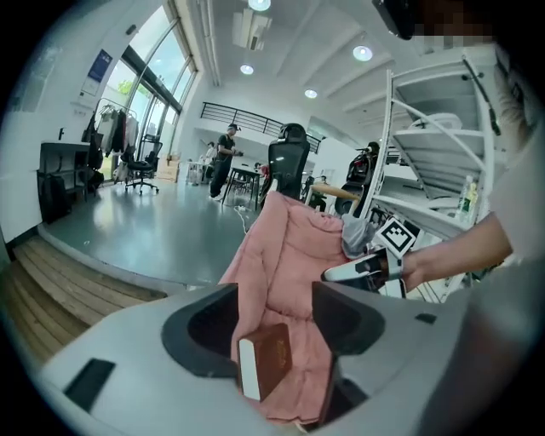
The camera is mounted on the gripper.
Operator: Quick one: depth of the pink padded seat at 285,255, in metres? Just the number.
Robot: 0.557
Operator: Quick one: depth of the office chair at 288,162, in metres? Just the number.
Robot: 1.123
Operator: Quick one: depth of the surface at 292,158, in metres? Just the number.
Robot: 1.092
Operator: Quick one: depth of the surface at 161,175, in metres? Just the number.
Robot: 3.027
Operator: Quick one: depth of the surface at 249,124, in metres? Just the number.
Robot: 4.696
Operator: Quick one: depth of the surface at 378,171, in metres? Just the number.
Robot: 0.631
